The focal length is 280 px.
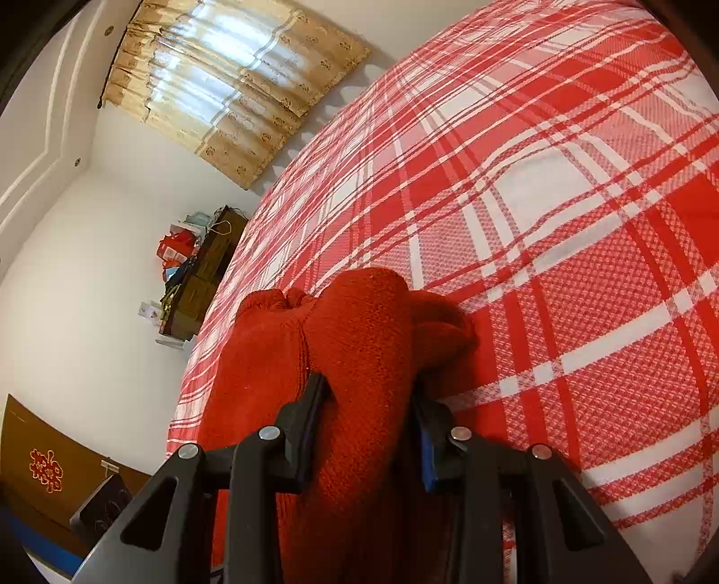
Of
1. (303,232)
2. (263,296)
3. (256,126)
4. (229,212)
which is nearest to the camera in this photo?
(263,296)

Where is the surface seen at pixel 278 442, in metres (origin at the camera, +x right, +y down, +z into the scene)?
(-0.024, 0.038, 0.071)

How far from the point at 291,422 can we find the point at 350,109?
92.0 centimetres

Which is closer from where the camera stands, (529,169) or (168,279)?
(529,169)

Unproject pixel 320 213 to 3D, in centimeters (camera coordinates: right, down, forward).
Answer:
(-5.1, -11.8, 31.9)

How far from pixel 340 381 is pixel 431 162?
170 mm

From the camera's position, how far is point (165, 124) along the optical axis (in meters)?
1.496

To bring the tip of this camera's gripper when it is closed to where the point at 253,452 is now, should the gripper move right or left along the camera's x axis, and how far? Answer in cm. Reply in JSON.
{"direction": "left", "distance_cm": 3.1}

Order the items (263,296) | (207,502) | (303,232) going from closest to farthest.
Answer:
(207,502) → (263,296) → (303,232)

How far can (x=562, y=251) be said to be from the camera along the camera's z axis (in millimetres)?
83

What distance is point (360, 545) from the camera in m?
0.070

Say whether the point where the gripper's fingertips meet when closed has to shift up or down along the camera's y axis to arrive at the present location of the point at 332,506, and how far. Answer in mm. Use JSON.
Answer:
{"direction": "down", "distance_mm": 23}

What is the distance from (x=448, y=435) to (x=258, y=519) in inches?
2.19

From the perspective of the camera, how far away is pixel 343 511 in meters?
0.068

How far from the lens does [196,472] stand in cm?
5.5

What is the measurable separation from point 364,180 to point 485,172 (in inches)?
6.05

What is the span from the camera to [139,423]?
153.7 cm

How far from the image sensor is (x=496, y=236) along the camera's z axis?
111mm

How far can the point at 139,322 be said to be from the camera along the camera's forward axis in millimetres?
1830

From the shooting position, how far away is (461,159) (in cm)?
15.5

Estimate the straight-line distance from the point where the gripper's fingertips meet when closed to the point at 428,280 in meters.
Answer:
0.060

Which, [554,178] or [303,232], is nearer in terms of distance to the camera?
[554,178]

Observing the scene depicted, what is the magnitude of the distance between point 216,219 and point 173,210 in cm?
72.3

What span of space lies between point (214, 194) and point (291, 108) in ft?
3.844

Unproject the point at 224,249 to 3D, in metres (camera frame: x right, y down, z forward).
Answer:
(-1.204, -0.527, 2.154)

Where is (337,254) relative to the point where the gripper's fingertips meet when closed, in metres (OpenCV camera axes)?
(-0.022, -0.082, 0.094)

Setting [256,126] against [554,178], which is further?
[256,126]
